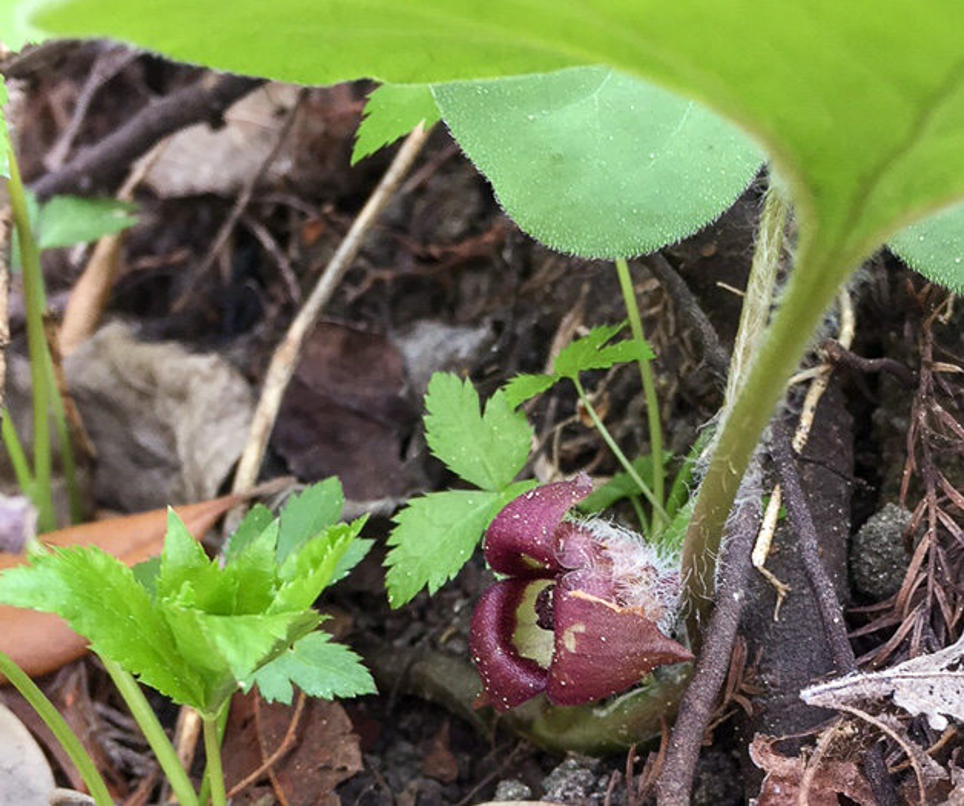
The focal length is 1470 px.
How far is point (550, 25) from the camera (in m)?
0.116
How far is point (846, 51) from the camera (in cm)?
11.2
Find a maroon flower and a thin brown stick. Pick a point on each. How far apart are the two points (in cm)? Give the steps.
Maroon flower: pixel (570, 605), depth ≈ 15.2 cm
Thin brown stick: pixel (310, 317), depth ≈ 22.5 cm
Difference in the image plane ≈ 4.9 cm
Depth difference = 22.5 - 15.2 = 7.3 cm
Straight-line distance = √(difference in the image plane² + depth difference²) = √(4.9² + 7.3²) = 8.8 cm
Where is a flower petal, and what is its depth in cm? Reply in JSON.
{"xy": [602, 647], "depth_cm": 15.1}
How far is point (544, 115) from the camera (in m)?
0.171
